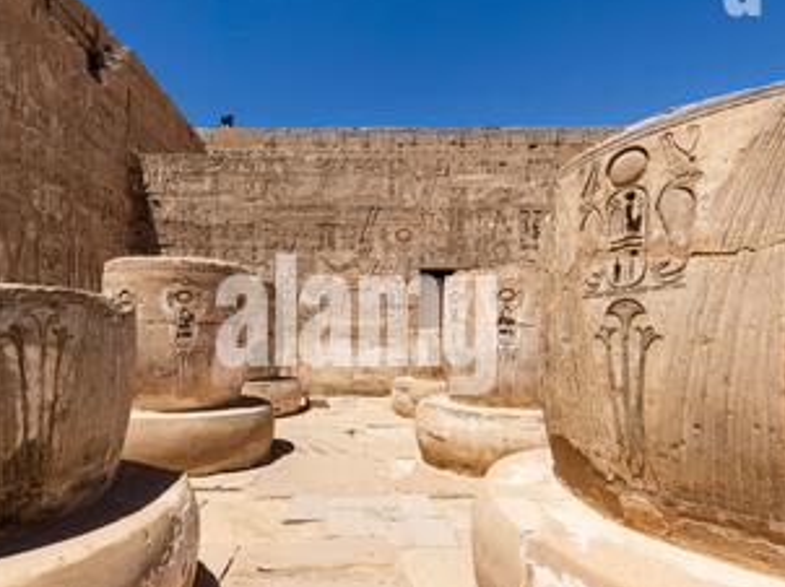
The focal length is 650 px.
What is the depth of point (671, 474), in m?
2.835
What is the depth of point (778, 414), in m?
2.538
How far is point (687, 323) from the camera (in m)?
2.760
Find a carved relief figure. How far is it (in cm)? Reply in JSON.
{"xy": [627, 375], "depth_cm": 297.3}
